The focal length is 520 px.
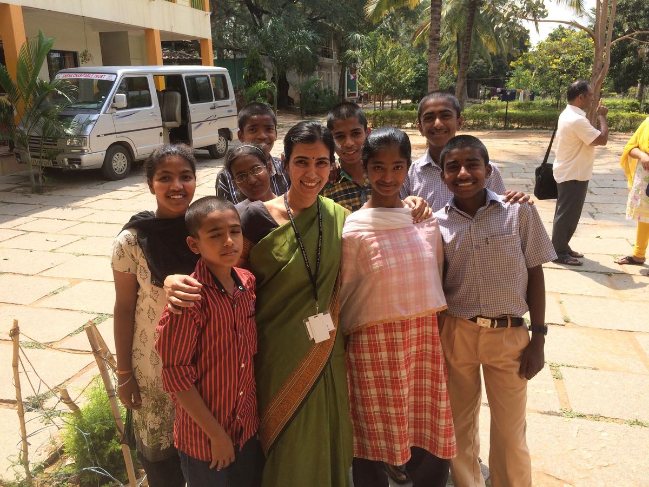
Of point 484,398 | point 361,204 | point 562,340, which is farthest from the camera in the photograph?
point 562,340

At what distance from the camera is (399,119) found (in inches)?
701

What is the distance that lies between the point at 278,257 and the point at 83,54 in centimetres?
1322

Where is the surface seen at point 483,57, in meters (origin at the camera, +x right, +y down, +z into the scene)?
(9.82, -11.52, 31.95)

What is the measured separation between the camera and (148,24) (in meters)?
12.6

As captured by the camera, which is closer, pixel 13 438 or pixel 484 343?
pixel 484 343

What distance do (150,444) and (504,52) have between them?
101 ft

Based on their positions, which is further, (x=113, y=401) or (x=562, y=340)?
(x=562, y=340)

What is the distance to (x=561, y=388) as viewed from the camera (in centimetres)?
308

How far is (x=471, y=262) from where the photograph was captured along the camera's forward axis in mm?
1932

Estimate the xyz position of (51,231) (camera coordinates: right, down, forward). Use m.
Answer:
(-3.38, -0.15, 6.39)

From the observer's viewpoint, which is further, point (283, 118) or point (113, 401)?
point (283, 118)

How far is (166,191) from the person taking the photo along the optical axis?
1.76 metres

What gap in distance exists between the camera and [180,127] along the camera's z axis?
10695mm

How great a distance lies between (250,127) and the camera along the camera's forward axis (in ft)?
9.79

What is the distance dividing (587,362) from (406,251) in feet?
7.53

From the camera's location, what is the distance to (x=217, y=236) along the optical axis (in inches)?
60.2

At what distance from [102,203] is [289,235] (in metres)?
6.87

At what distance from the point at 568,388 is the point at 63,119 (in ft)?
28.0

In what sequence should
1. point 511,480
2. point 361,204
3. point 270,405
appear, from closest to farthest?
point 270,405 < point 511,480 < point 361,204

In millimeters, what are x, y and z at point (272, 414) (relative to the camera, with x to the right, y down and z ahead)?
(-171, 560, 1694)

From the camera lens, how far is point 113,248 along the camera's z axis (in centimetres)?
173

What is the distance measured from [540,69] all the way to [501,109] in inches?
113
